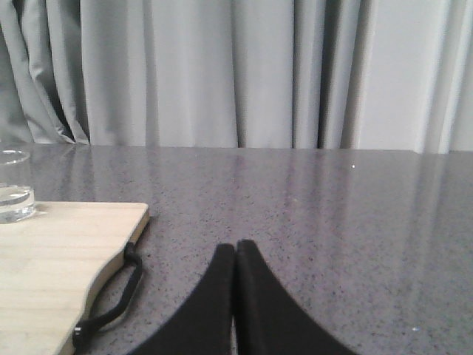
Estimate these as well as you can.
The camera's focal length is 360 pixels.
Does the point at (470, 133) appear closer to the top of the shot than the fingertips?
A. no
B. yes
B. yes
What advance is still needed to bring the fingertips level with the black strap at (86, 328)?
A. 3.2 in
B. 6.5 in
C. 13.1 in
A. 3.2 in
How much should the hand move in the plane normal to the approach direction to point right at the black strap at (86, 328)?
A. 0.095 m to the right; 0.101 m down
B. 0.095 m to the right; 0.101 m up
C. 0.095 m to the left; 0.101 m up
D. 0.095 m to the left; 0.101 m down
D. 0.095 m to the left; 0.101 m down
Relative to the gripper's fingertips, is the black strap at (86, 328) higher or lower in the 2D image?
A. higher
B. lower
B. lower
